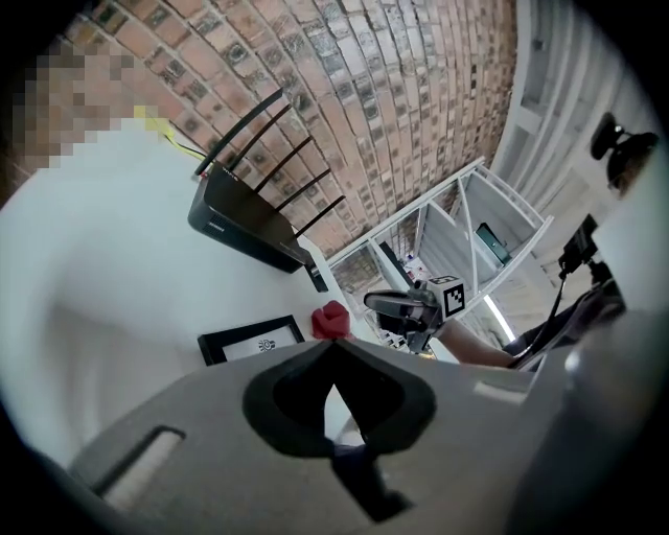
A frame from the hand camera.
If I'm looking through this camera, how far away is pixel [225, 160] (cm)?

about 32.9 centimetres

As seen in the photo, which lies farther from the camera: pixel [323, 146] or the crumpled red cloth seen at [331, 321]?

pixel [323, 146]

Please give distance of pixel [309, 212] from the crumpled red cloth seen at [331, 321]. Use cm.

about 45.7 centimetres

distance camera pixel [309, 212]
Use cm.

about 62.2 centimetres

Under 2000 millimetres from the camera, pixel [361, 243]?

yes

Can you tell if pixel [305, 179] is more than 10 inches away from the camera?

yes

